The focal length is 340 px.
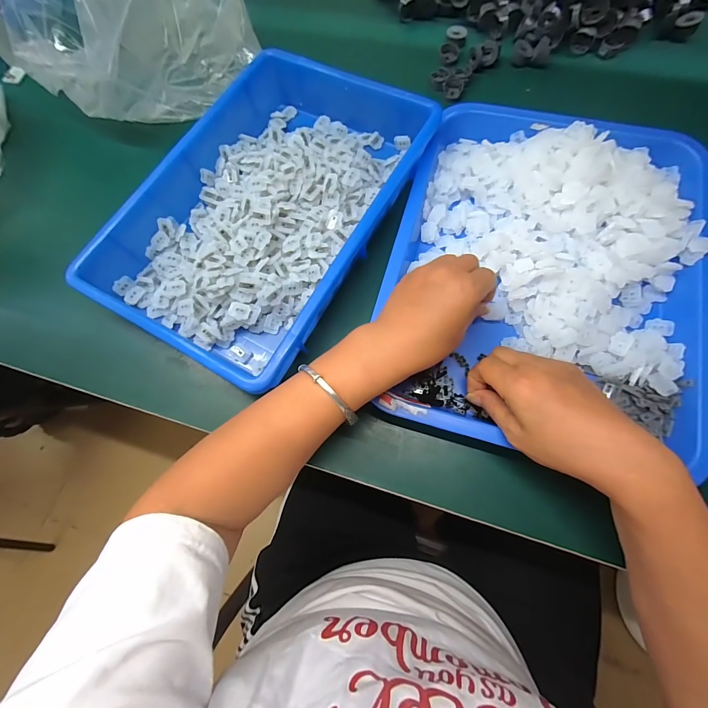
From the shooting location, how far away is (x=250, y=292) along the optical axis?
0.347 meters

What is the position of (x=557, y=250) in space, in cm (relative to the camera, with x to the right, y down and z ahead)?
(21.2, -10.7, 35.1)

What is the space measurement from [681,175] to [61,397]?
5.156 feet

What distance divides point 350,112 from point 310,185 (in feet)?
0.474

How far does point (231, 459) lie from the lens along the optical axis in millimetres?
255

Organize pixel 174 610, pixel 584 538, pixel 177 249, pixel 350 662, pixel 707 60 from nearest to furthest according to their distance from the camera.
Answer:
pixel 174 610
pixel 350 662
pixel 584 538
pixel 177 249
pixel 707 60

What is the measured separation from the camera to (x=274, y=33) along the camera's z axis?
0.531 meters

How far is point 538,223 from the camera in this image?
356mm

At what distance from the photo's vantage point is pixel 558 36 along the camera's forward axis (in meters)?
0.461

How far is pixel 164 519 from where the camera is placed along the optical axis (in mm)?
238

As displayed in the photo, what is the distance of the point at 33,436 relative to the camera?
114.0cm

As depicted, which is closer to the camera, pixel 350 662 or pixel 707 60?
pixel 350 662

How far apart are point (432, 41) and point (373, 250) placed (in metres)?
0.370

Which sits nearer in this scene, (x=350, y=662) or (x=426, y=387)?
(x=350, y=662)

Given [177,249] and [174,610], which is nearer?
[174,610]

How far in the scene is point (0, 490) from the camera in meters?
1.133

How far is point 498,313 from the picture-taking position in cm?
34.6

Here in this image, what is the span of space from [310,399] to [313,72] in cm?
42.3

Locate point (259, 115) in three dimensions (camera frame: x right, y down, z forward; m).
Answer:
(-0.130, -0.326, 0.460)

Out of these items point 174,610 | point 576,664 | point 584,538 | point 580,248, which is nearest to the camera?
point 174,610

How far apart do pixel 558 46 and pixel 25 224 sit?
0.779 meters

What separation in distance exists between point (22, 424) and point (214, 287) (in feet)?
3.805

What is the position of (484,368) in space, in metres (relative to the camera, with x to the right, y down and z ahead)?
(0.111, 0.012, 0.287)
